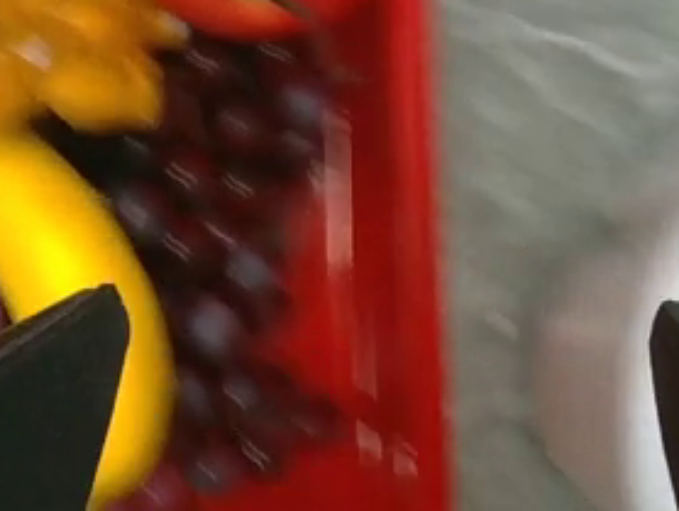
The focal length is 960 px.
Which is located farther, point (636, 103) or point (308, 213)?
point (636, 103)

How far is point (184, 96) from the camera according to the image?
309 mm

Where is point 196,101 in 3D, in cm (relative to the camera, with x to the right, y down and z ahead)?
(-4.6, -5.0, 31.1)

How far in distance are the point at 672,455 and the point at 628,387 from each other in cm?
9.7

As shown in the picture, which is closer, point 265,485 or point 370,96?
point 370,96

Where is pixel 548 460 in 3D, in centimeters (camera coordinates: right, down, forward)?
(8.5, 8.3, 38.5)

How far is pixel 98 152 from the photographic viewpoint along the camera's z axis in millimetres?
298

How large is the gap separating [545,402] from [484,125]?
113 millimetres

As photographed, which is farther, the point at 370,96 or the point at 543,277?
the point at 543,277

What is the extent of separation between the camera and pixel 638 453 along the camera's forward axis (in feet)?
0.733

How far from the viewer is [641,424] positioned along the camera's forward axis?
8.81 inches

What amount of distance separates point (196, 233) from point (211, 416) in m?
0.061

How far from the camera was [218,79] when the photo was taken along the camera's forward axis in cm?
31.3

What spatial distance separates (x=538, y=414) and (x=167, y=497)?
0.482ft

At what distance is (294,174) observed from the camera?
0.331m

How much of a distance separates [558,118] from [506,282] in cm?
7.2

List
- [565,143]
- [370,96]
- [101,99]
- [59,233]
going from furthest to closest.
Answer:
[565,143]
[370,96]
[59,233]
[101,99]

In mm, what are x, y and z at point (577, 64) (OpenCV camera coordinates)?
(100, -80, 392)

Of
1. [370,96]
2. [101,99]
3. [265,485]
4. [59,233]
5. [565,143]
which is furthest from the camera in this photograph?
[565,143]

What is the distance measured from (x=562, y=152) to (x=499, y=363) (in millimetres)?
90

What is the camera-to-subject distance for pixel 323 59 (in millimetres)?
344

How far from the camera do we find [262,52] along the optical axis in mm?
316

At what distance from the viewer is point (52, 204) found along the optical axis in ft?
0.890
